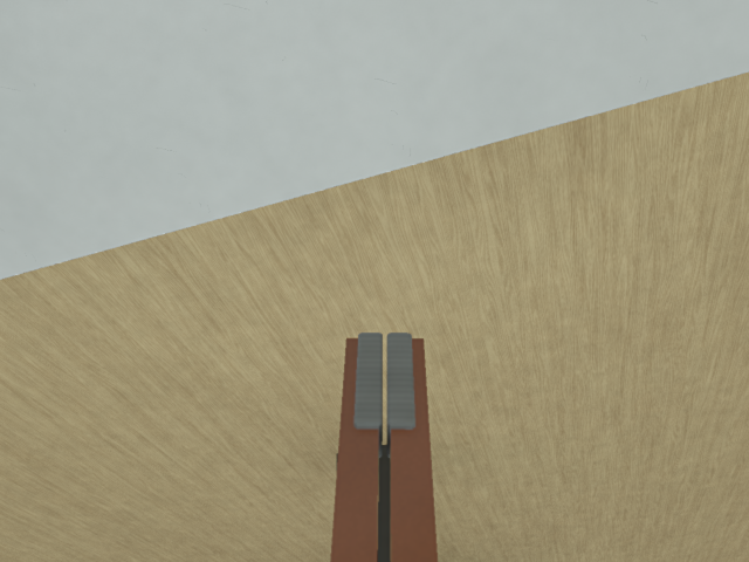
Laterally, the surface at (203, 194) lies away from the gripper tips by 14.5 cm left.
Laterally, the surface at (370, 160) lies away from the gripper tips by 1.0 cm left.
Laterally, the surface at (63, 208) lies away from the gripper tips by 26.0 cm left.
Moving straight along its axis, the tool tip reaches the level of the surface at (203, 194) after 28.5 cm.
